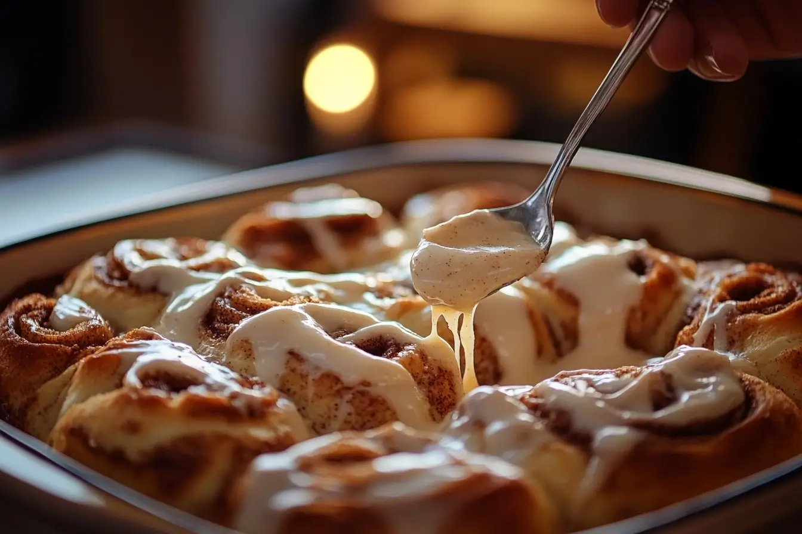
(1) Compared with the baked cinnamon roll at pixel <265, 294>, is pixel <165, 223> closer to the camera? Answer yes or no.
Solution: No.
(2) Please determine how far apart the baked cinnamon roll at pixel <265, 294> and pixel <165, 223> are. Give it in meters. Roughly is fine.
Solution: Roughly 0.09 meters in a straight line.
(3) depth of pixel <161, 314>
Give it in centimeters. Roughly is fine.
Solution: 41 centimeters.
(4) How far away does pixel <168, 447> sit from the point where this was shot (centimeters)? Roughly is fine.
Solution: I'd say 34 centimeters.
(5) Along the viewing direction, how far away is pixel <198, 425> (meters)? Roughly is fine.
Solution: 0.34 meters from the camera.
